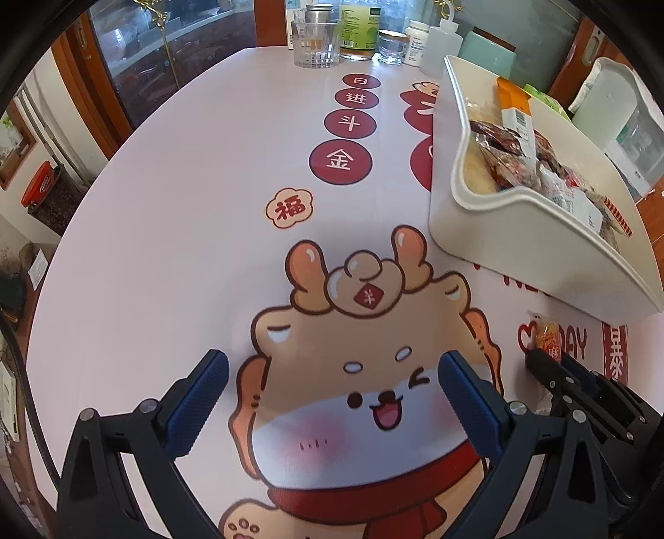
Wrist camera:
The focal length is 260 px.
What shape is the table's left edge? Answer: The table's left edge is curved.
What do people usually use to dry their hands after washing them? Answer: A towel
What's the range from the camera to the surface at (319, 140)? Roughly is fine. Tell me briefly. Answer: About 218 millimetres from the camera.
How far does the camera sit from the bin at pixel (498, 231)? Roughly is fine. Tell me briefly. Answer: Depth: 127 millimetres.
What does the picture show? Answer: A robot gripper is over a round-edged table with a cartoon animal printed on it, beside a white container of packaged items.
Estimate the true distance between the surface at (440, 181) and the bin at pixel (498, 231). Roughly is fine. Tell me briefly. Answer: Looks like 57 millimetres.
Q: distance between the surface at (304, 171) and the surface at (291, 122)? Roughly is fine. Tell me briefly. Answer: Straight line: 83 millimetres.
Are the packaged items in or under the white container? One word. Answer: In
